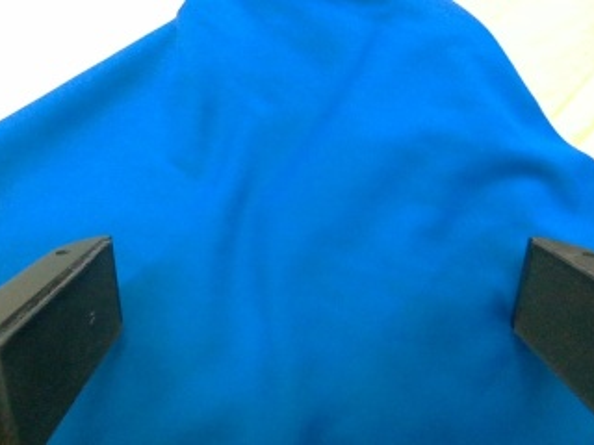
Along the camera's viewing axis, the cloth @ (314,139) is 112 mm out.
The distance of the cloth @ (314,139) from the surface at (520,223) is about 57 mm.
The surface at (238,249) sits 98 mm from the camera.
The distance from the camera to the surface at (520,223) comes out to 103 mm.
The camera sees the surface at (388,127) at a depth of 113 mm.
